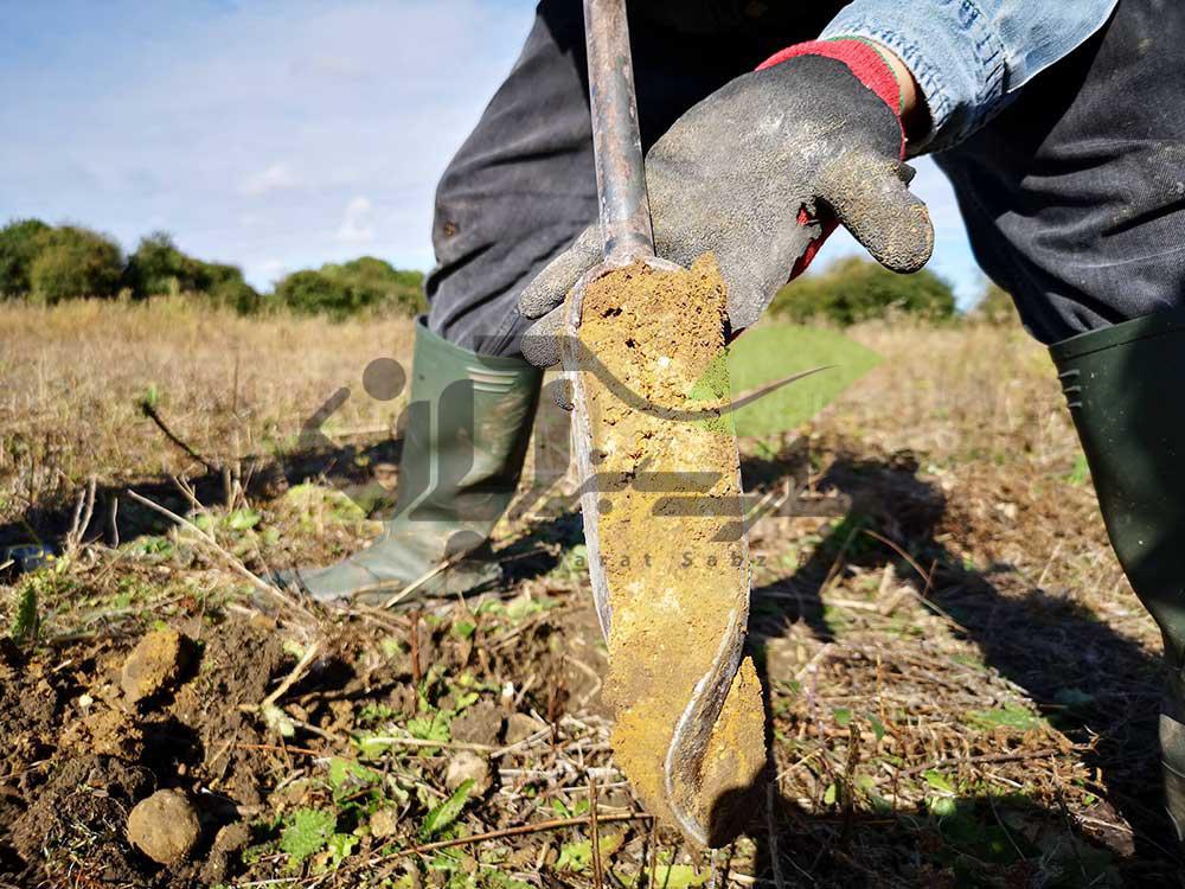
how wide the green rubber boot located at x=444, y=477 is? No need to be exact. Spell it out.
four inches
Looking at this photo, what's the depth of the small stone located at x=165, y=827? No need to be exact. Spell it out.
twenty-five inches
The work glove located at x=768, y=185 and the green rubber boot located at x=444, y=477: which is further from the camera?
the green rubber boot
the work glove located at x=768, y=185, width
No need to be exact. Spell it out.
four inches
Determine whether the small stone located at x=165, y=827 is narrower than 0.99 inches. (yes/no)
no
